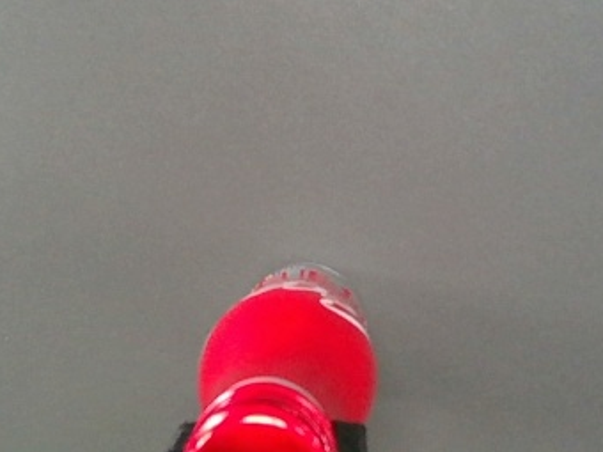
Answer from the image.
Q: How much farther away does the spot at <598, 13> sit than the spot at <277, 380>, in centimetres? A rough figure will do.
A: approx. 15 centimeters
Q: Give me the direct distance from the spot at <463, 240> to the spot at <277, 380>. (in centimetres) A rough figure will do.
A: approx. 18 centimeters
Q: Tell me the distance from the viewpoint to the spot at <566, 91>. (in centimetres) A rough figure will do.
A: approx. 30 centimeters
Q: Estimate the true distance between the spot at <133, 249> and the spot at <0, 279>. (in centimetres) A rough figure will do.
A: approx. 7 centimeters
